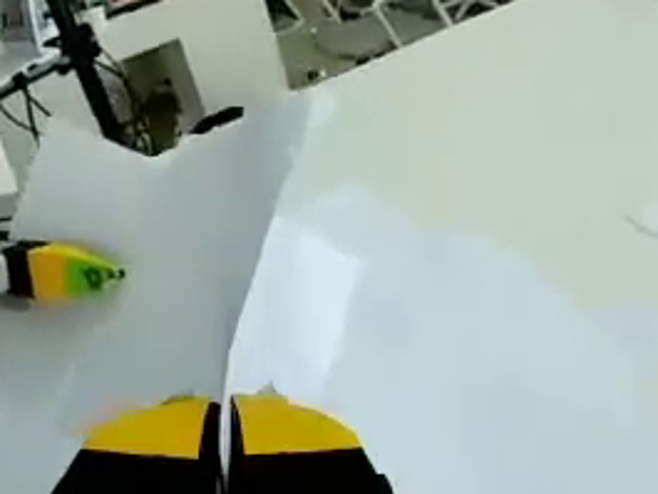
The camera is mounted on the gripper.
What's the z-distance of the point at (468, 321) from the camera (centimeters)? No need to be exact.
It's roughly 30 centimeters from the lens.
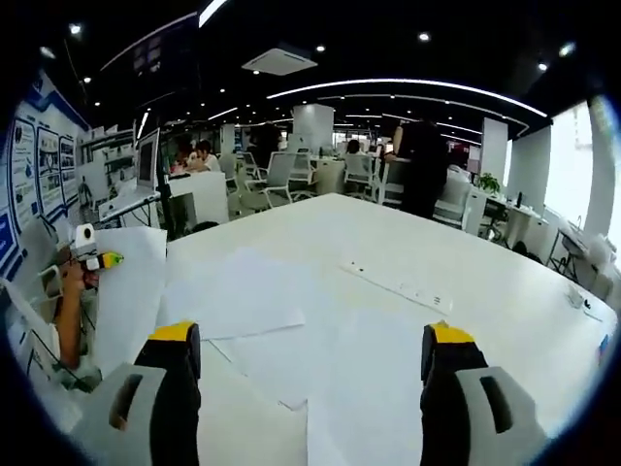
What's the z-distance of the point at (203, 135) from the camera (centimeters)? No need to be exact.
It's roughly 487 centimeters from the lens.
